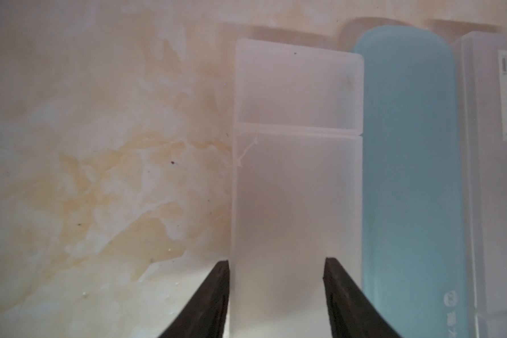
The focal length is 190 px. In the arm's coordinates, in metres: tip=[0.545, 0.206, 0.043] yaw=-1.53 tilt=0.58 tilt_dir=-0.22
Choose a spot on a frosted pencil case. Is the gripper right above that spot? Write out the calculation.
Frosted pencil case: at (298, 177)
Going straight down, the gripper lands at: (271, 264)
Error right in the image ≈ 0.015 m
Error up in the image ≈ 0.047 m
Image right, in the arm's axes = (cos(yaw), sin(yaw)) = (cos(-1.53), sin(-1.53)) = (0.041, -0.999)
Image up, in the arm's axes = (-sin(yaw), cos(yaw)) = (0.999, 0.041)
Move = error right * image right + error up * image up = 0.015 * (0.041, -0.999) + 0.047 * (0.999, 0.041) = (0.048, -0.013) m
Target = tip + move = (0.545, 0.206) + (0.048, -0.013) = (0.593, 0.193) m
Length of the move = sqrt(0.048^2 + (-0.013)^2) = 0.050 m
Lined up (within 0.02 m)? 0.050 >= 0.02, so no
